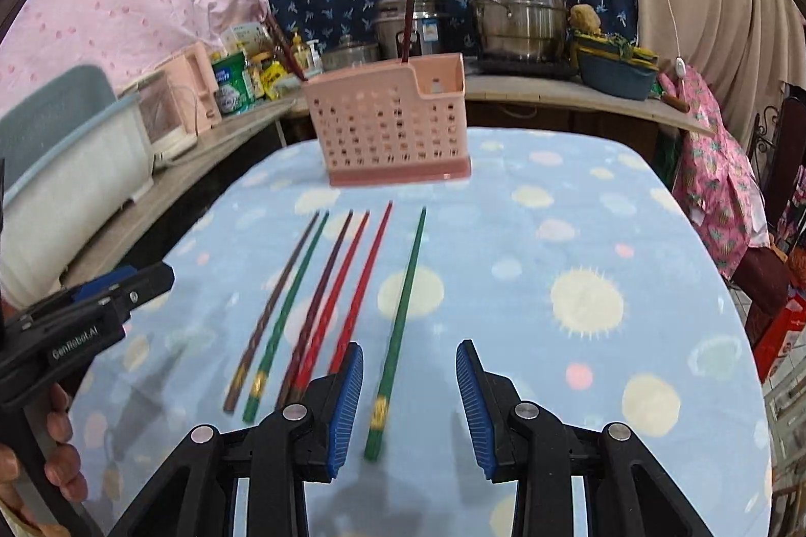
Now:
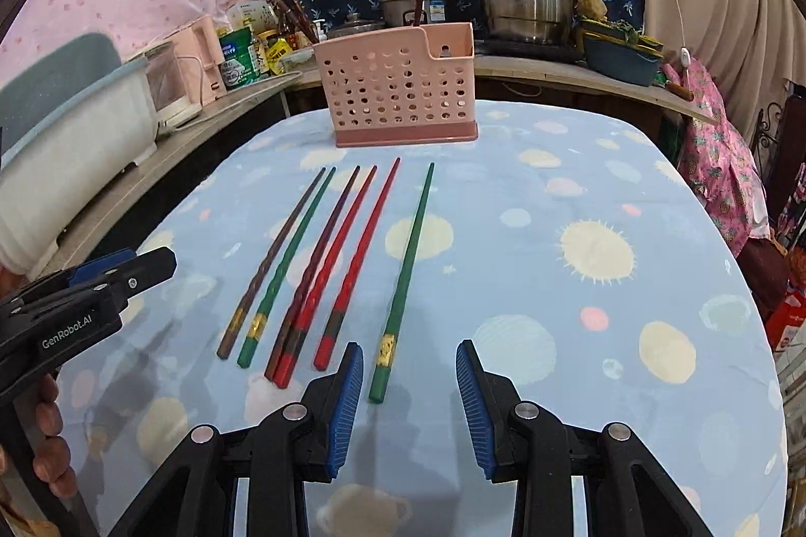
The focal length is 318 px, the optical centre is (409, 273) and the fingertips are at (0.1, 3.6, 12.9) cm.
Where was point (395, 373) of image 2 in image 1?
[389, 432]
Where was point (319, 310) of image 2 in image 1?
[316, 371]
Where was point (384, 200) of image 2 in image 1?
[376, 250]
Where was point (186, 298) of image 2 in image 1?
[190, 349]
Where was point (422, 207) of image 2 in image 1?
[414, 259]
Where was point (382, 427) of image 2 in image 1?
[376, 484]
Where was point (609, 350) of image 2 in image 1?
[592, 407]
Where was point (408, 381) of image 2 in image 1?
[402, 436]
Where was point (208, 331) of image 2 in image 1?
[213, 385]
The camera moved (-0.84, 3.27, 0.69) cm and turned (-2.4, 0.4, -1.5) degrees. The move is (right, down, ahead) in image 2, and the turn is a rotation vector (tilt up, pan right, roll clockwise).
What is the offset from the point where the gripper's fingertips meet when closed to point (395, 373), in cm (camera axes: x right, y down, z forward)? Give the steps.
Same point in image 1: (389, 432)
Lens distortion: too large to triangulate
Depth ≈ 16.7 cm
Right of the camera ≈ -0.7 cm
Down from the camera ≈ 5.4 cm
From the fingertips = (right, down, depth) - fingertips = (-0.7, 5.4, 16.7) - (0.1, 3.6, 12.9) = (-0.8, 1.8, 3.8) cm
Would the fingertips close on that exact spot? no
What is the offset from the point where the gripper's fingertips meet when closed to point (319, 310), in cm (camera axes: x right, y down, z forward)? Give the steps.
Same point in image 1: (316, 371)
Lens distortion: too large to triangulate
Depth ≈ 20.3 cm
Right of the camera ≈ -6.0 cm
Down from the camera ≈ 2.4 cm
From the fingertips = (right, down, depth) - fingertips = (-6.0, 2.4, 20.3) - (0.1, 3.6, 12.9) = (-6.1, -1.2, 7.4) cm
Would the fingertips close on that exact spot? no
